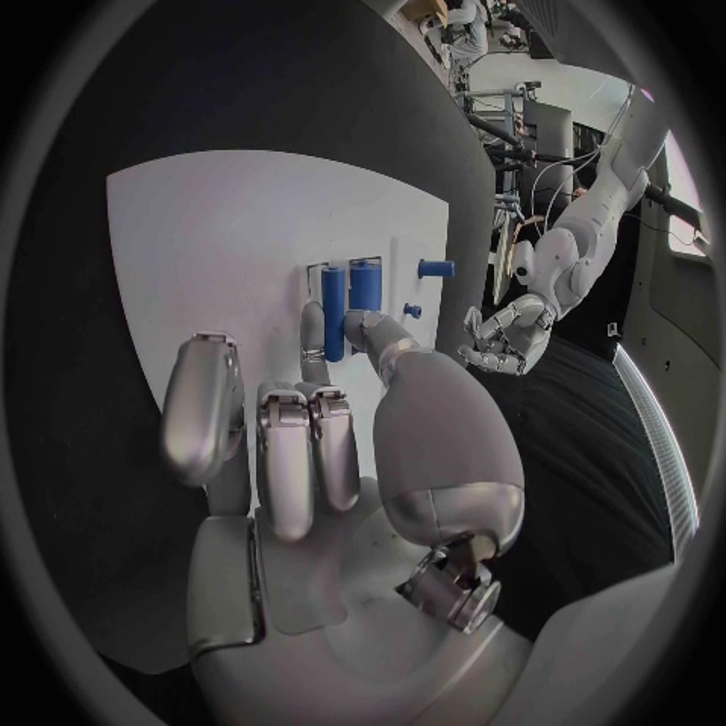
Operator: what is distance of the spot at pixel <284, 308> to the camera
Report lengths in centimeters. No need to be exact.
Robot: It's roughly 14 centimeters from the lens.
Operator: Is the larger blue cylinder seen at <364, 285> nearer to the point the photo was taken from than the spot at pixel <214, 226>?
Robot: No
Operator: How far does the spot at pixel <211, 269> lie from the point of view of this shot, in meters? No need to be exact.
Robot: It's 0.09 meters away.
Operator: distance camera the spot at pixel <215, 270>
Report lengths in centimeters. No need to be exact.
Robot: Close to 10 centimeters.
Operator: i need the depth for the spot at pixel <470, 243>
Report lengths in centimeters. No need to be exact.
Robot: 41 centimeters.
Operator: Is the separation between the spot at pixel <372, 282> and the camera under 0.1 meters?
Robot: No
